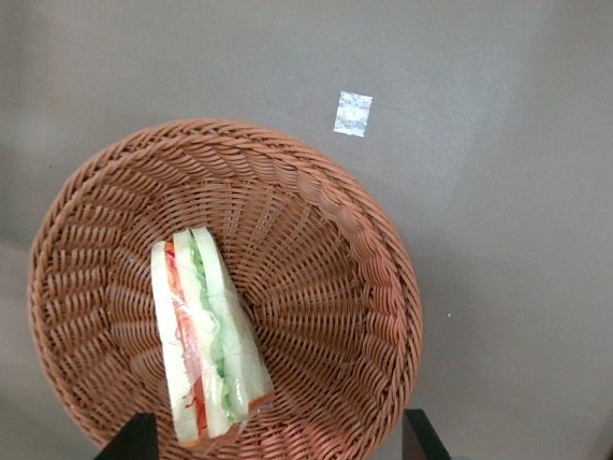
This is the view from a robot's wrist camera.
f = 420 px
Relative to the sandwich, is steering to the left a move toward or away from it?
toward

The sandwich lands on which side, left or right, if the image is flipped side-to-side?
right

